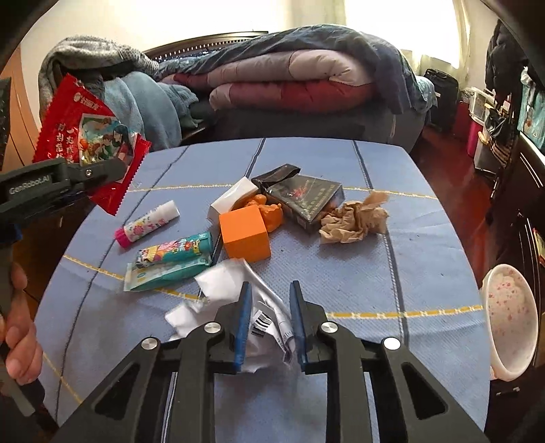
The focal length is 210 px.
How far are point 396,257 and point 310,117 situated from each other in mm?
410

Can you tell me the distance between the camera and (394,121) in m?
0.373

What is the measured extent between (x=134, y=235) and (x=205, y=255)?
0.110 metres

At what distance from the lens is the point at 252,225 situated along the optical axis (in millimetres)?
168

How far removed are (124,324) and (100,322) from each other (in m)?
0.038

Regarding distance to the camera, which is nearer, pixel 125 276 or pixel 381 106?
pixel 125 276

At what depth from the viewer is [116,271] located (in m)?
0.192

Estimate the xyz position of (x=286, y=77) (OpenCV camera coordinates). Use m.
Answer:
(0.043, -0.392, 0.415)

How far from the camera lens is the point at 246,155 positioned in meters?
0.322

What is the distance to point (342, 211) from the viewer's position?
18.1 cm

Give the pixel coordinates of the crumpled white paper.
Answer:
(238, 289)

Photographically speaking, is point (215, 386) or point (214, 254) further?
point (214, 254)

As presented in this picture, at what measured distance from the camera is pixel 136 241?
0.221 m

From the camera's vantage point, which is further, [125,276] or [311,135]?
[311,135]

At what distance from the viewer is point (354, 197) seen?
22.7 cm

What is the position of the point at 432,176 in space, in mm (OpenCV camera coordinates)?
(1110, -396, 1061)

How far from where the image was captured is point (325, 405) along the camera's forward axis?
9.9 centimetres

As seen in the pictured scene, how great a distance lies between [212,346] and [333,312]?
10.4 cm

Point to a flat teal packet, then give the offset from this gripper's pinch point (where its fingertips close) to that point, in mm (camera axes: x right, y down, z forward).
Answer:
(160, 278), offset (-100, 3, 39)
